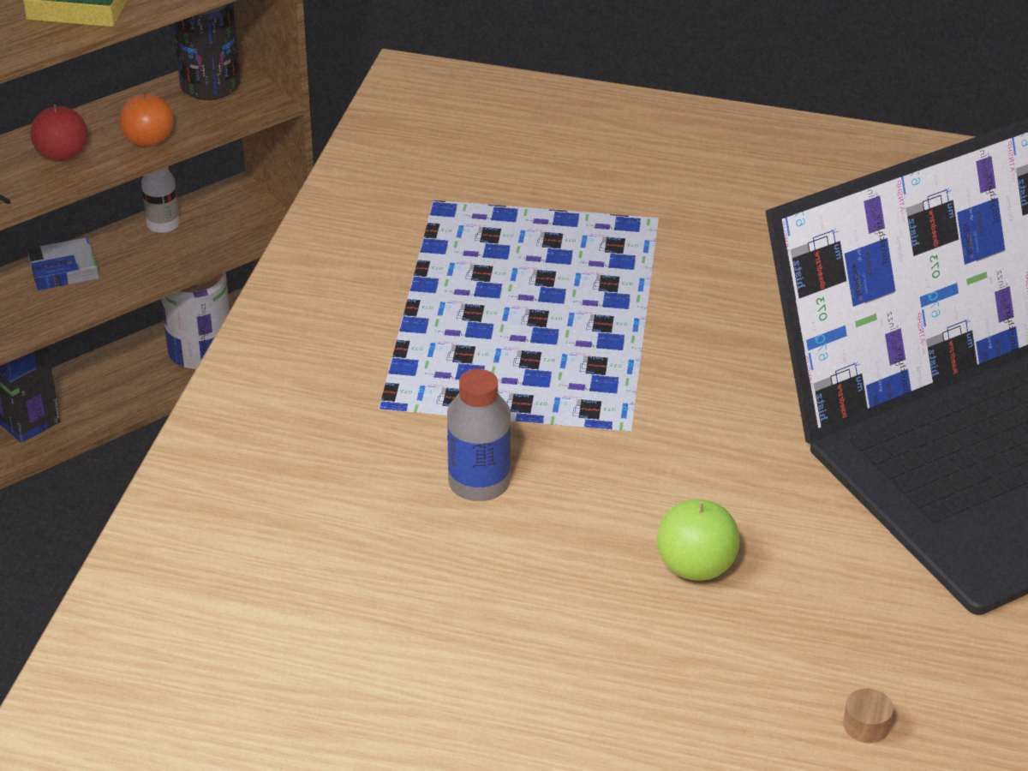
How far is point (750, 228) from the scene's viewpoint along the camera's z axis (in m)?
2.018

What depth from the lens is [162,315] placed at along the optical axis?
10.109 ft

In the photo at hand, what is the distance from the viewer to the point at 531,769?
1536 mm

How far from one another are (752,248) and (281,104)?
3.162 ft

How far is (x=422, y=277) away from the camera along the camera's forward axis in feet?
6.427

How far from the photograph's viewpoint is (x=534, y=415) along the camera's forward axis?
5.969 feet

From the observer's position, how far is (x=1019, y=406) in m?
1.813

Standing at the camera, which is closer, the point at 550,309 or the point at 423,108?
the point at 550,309

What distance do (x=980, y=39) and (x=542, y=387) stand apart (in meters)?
2.032

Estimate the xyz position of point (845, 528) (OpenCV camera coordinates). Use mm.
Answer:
(259, 111, 1721)

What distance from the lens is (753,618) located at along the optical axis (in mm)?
1647

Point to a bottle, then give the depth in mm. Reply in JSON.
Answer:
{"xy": [479, 439], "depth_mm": 1698}

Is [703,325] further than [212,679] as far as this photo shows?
Yes

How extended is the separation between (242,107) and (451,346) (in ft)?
3.230

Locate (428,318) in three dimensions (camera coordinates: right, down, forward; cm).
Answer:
(-7.4, -5.8, 191.5)

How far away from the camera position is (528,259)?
197.9cm

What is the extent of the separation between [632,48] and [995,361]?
186.1 centimetres

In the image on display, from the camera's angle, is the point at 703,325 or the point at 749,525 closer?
the point at 749,525

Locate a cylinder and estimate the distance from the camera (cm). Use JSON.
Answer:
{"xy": [868, 715], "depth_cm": 154.9}
